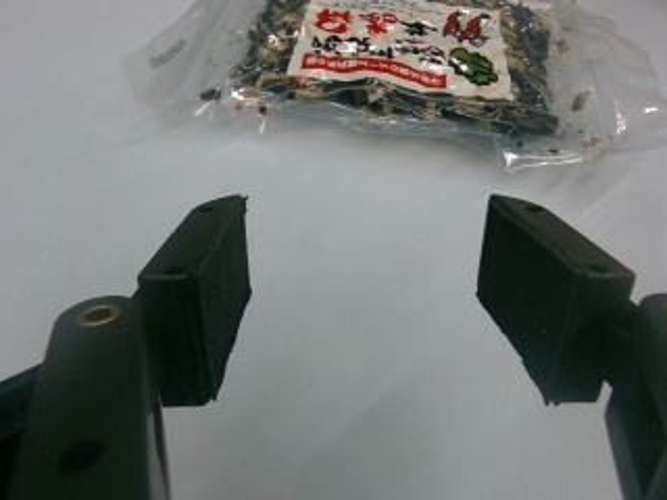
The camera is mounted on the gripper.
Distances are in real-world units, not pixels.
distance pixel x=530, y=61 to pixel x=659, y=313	9 inches
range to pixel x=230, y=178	8 inches
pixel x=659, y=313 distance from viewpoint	3 inches
